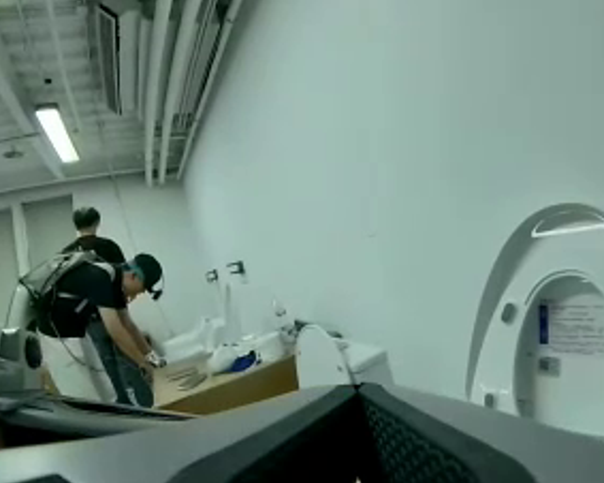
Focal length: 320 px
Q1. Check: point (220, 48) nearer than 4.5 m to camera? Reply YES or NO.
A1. YES

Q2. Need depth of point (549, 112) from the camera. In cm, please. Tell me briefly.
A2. In this image, the depth of point (549, 112) is roughly 50.4 cm.

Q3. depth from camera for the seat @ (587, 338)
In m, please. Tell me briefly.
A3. Looking through the camera, the seat @ (587, 338) is about 0.430 m away.

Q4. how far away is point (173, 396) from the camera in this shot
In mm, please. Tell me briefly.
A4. The camera is separated from point (173, 396) by 1129 mm.

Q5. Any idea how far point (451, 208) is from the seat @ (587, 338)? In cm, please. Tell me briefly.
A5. The 3D distance between point (451, 208) and the seat @ (587, 338) comes to 45.7 cm.

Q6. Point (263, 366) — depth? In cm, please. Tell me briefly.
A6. Relative to the camera, point (263, 366) sits at a depth of 126.4 cm.

